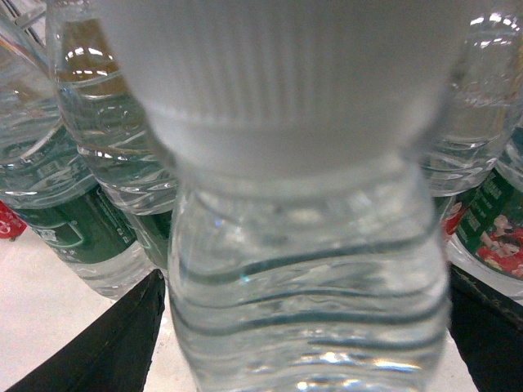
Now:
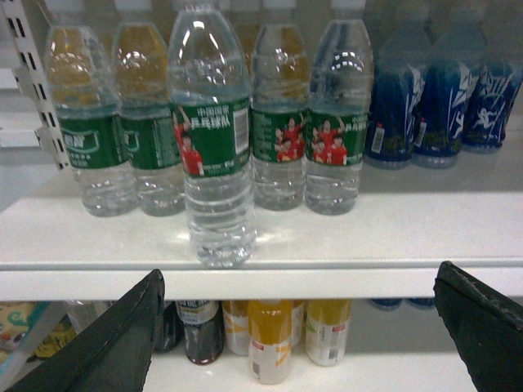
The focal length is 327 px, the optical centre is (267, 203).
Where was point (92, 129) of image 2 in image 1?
[64, 218]
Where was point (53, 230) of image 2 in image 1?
[53, 330]
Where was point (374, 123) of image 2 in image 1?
out of view
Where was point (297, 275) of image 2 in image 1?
out of view
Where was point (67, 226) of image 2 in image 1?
[71, 321]
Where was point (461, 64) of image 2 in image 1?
out of view
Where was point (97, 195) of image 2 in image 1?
[104, 283]
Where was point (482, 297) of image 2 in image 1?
on the gripper
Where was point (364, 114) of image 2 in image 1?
out of view
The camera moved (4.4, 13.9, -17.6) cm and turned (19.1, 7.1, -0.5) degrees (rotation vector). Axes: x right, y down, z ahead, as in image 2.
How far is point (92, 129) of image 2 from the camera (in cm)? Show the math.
Match in image 1: (64, 218)
Lens distortion: small
Corrected for the turn = (64, 218) rotated by (-19.1, -7.1, 0.5) degrees = (-18, 338)
Parallax in y = 338 - 129 = 209 px
Pixels from centre = 338 - 203 = 135 px
Depth = (focal length * move down - pixels from centre * move ahead) / parallax = (327 * 13.9 - 135 * (-17.6)) / 209 = (4545.3 - (-2376)) / 209 = 6921.3 / 209 = 33.1 cm
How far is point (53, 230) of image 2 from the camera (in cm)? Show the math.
Match in image 1: (53, 330)
Lens distortion: small
Corrected for the turn = (53, 330) rotated by (-19.1, -7.1, 0.5) degrees = (-76, 504)
Parallax in y = 504 - 230 = 274 px
Pixels from centre = 504 - 203 = 301 px
Depth = (focal length * move down - pixels from centre * move ahead) / parallax = (327 * 13.9 - 301 * (-17.6)) / 274 = (4545.3 - (-5297.6)) / 274 = 9842.9 / 274 = 35.9 cm
